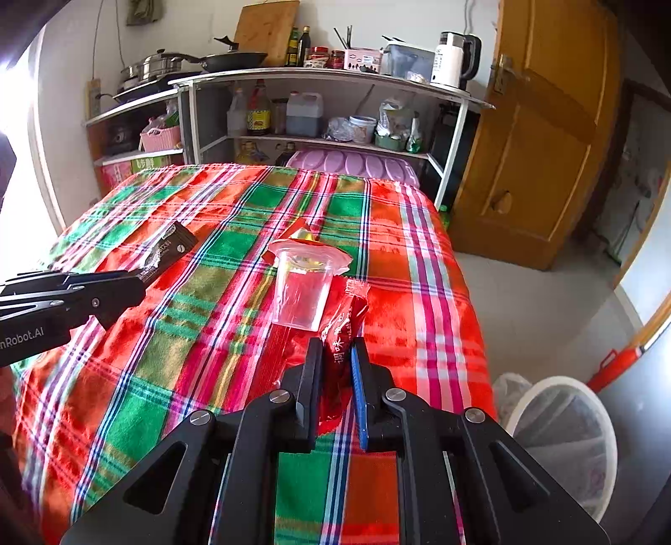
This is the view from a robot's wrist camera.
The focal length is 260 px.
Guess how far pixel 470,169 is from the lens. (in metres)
0.910
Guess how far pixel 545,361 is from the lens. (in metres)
0.771
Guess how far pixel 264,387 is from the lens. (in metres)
0.153
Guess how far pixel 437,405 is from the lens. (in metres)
0.149
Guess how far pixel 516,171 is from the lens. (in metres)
0.855
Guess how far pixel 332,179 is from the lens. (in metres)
0.378
